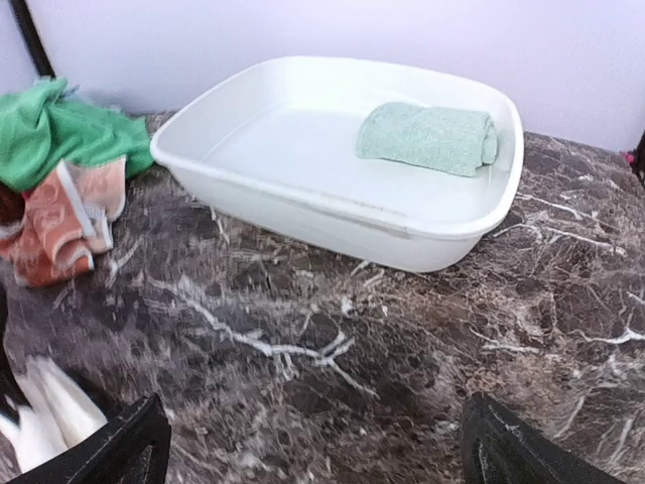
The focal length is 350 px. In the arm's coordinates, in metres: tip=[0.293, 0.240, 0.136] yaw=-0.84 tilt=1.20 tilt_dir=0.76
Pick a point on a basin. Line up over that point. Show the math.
Basin: pixel (303, 202)
Going straight down, the gripper lands at: (326, 465)
Offset right in the picture ≈ -0.012 m
Offset up in the picture ≈ 0.162 m
Picture right, in the arm's axes = (cos(yaw), sin(yaw)) = (cos(-0.84), sin(-0.84)) = (0.667, -0.745)
Picture up, in the arm's axes = (-sin(yaw), cos(yaw)) = (0.745, 0.667)
Move = offset right · picture right + offset up · picture up = -0.012 · (0.667, -0.745) + 0.162 · (0.745, 0.667) = (0.113, 0.117) m
Goal = tip + move = (0.293, 0.240) + (0.113, 0.117) = (0.406, 0.357) m
Distance to move = √(0.113² + 0.117²) = 0.163 m
Lined up before moving (within 0.02 m)? 0.163 ≥ 0.02, so no
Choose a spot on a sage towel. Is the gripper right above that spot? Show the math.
Sage towel: pixel (428, 136)
Going straight down, the gripper lands at: (326, 465)
Offset right in the picture ≈ 0.115 m
Offset up in the picture ≈ 0.286 m
Picture right, in the arm's axes = (cos(yaw), sin(yaw)) = (cos(-0.84), sin(-0.84)) = (0.667, -0.745)
Picture up, in the arm's axes = (-sin(yaw), cos(yaw)) = (0.745, 0.667)
Move = offset right · picture right + offset up · picture up = 0.115 · (0.667, -0.745) + 0.286 · (0.745, 0.667) = (0.290, 0.105) m
Goal = tip + move = (0.293, 0.240) + (0.290, 0.105) = (0.583, 0.345) m
Distance to move = √(0.290² + 0.105²) = 0.308 m
Lined up (within 0.02 m)? 0.308 ≥ 0.02, so no
